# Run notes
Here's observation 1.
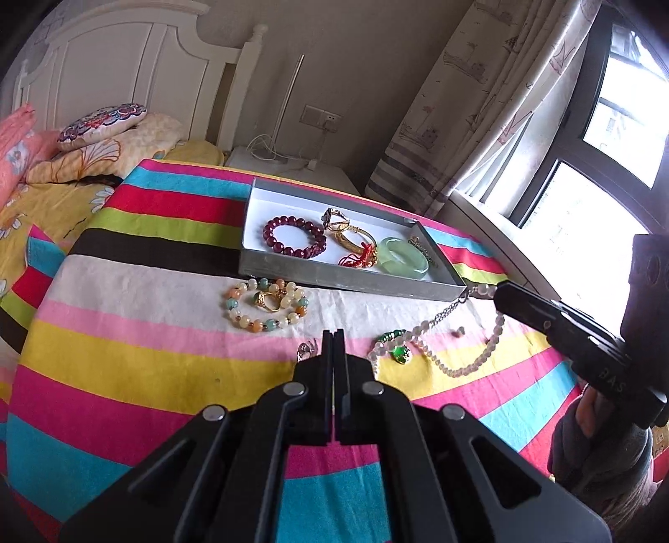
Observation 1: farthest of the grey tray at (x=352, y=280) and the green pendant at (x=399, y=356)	the grey tray
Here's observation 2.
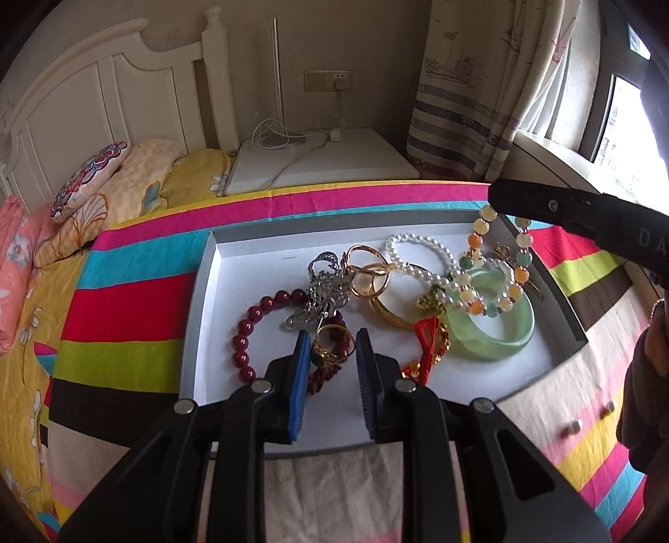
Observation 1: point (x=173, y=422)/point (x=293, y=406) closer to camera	point (x=293, y=406)
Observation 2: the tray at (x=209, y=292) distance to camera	7.0 inches
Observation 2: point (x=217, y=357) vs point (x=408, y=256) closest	point (x=217, y=357)
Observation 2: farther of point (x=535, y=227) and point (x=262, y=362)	point (x=535, y=227)
